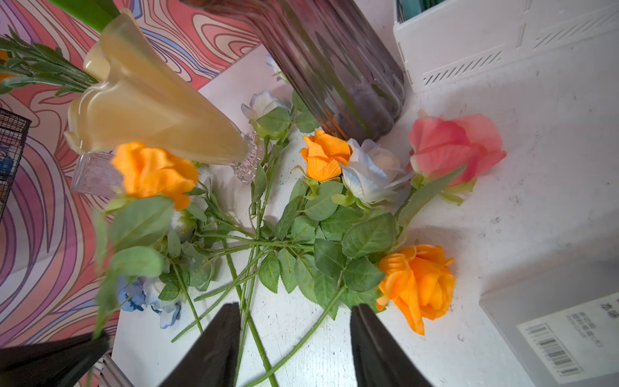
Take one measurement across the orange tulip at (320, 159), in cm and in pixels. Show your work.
Actual span ~ 5.3 cm
Edge pixels: (312, 178), (332, 136)
Apparent span = sqrt((332 - 312)**2 + (178 - 136)**2) = 47 px
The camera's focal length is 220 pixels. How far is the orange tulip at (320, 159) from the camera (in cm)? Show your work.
Depth = focal length * actual span / apparent span = 220 * 5.3 / 47 = 24.8 cm
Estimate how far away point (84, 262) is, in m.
0.626
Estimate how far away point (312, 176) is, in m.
0.274
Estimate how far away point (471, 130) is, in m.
0.167
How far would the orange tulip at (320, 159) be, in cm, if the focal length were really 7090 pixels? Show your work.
Depth = focal length * actual span / apparent span = 7090 * 5.3 / 47 = 799.5 cm
